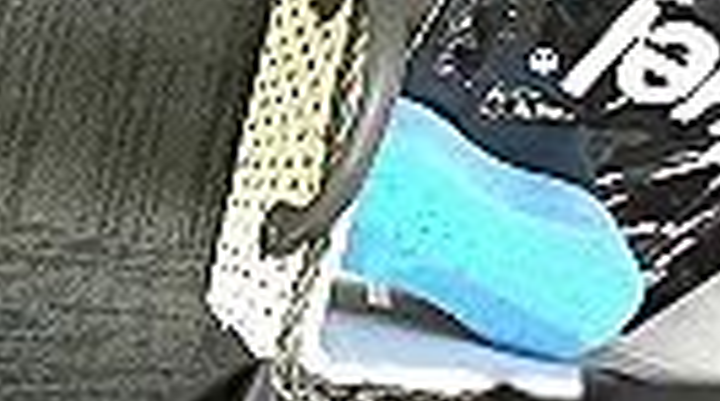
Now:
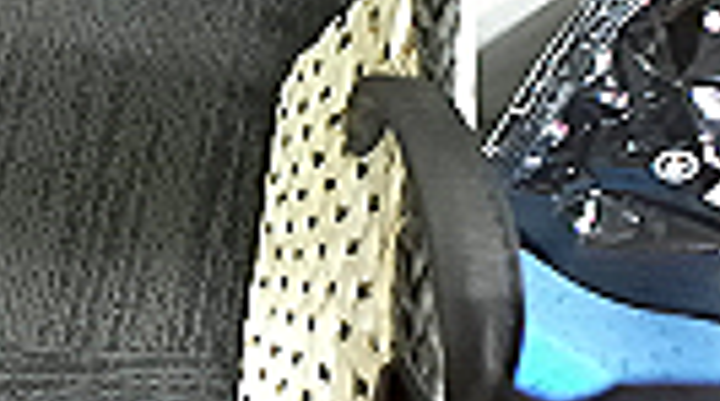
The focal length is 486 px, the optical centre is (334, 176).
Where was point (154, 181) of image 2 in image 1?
[169, 111]
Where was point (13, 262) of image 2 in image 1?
[59, 166]
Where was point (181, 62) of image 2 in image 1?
[191, 17]
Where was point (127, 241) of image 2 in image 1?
[147, 157]
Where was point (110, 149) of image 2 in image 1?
[136, 84]
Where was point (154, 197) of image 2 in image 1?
[169, 124]
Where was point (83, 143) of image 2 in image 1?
[115, 77]
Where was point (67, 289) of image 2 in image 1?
[100, 191]
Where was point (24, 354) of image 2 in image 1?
[66, 238]
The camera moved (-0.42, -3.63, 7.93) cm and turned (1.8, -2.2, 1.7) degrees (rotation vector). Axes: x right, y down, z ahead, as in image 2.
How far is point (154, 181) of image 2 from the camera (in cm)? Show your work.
Same point in image 1: (169, 111)
Lens distortion: small
Without the rotation = (169, 111) rotated by (-1.8, 2.2, -1.7) degrees = (188, 132)
Disparity in y = 132 - 181 = -49 px
Pixels from centre = 132 - 176 = -44 px
Depth = (focal length * move down - pixels from centre * move ahead) / disparity = (486 * (-3.63) - (-44) * 7.93) / (-49) = (-1764.18 - (-348.92)) / (-49) = -1415.26 / (-49) = 28.9 cm
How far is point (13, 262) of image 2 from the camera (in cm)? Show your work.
Same point in image 1: (59, 166)
Lens distortion: small
Without the rotation = (59, 166) rotated by (-1.8, 2.2, -1.7) degrees = (83, 189)
Disparity in y = 189 - 262 = -73 px
Pixels from centre = 189 - 176 = 13 px
Depth = (focal length * move down - pixels from centre * move ahead) / disparity = (486 * (-3.63) - 13 * 7.93) / (-73) = (-1764.18 - 103.09) / (-73) = -1867.27 / (-73) = 25.6 cm
